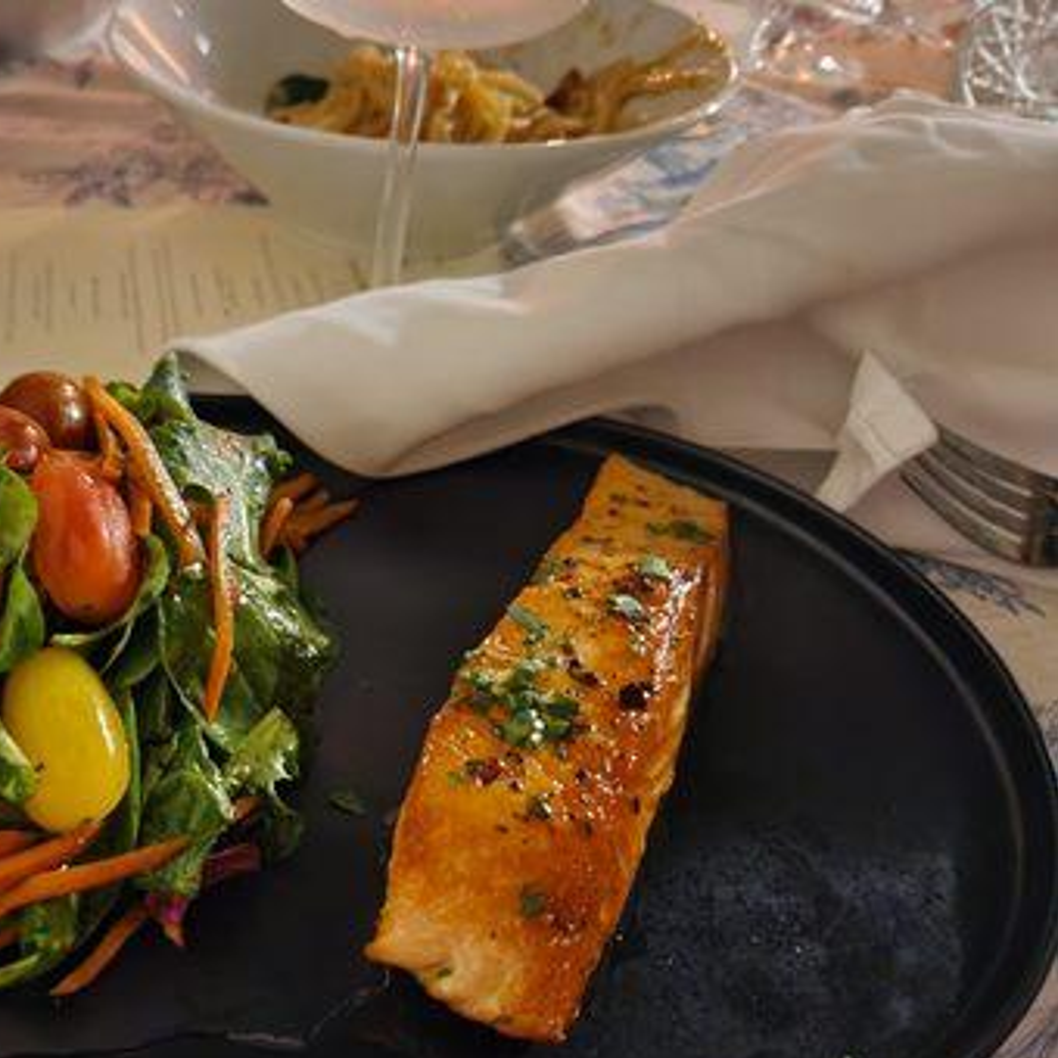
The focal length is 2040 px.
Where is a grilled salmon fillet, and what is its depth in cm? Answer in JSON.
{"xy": [555, 757], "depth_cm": 42.0}
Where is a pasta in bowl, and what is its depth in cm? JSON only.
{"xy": [496, 94], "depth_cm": 61.5}
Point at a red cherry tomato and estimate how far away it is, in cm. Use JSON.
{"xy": [82, 539], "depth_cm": 41.4}
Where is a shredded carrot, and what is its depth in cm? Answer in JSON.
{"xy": [23, 897], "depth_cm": 39.0}
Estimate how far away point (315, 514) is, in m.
0.50
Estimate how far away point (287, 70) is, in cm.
66.3
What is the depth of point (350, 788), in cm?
43.7
